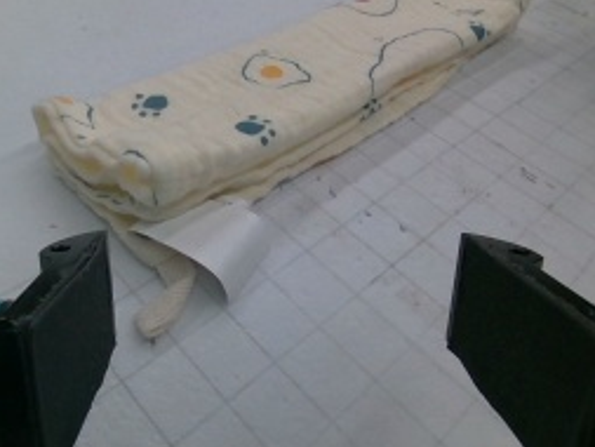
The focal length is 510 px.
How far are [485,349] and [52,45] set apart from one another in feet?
0.798

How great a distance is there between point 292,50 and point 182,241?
119mm

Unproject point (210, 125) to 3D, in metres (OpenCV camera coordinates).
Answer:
(-0.031, -0.035, 0.180)

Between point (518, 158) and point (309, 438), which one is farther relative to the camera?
point (518, 158)

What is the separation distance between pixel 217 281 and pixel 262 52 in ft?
0.372

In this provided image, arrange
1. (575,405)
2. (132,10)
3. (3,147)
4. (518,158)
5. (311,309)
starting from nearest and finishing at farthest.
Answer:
1. (575,405)
2. (311,309)
3. (3,147)
4. (518,158)
5. (132,10)

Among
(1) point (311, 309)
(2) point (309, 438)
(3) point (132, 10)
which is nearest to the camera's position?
(2) point (309, 438)

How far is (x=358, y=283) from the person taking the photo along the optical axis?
0.182 meters

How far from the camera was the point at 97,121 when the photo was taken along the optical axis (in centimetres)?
18.8

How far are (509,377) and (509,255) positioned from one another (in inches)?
0.85

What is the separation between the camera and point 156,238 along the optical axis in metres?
0.159

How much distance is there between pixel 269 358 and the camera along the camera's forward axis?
15.6 cm

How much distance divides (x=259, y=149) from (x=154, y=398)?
0.090 m

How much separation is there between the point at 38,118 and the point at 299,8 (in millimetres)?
188

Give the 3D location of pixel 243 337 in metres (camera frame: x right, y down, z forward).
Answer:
(-0.017, 0.036, 0.159)

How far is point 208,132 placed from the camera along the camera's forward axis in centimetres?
17.4

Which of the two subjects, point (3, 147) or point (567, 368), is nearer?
point (567, 368)

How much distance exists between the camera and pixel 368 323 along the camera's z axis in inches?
6.76

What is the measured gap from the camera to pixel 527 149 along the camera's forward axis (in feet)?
0.833

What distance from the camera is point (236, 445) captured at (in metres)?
0.136

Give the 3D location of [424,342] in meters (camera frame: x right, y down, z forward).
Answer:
(0.040, 0.039, 0.171)

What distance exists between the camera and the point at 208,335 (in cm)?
15.6
